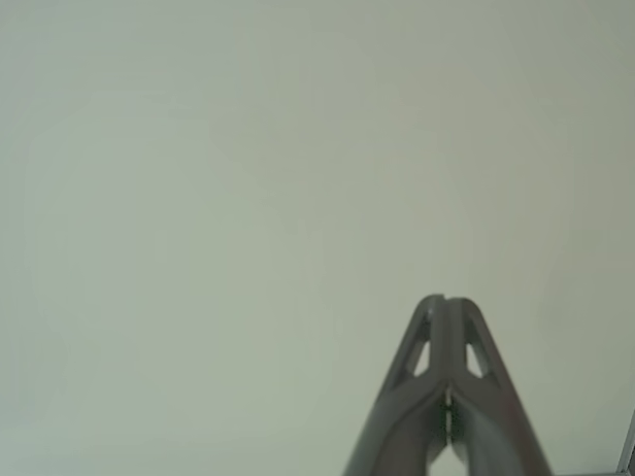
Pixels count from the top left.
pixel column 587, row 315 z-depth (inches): 26.9
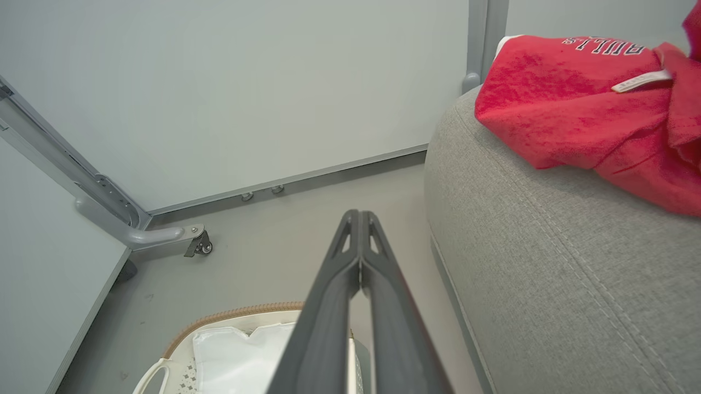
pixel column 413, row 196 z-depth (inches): 27.2
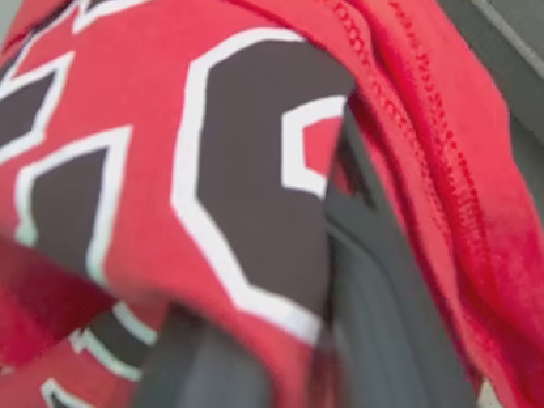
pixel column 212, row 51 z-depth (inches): 3.4
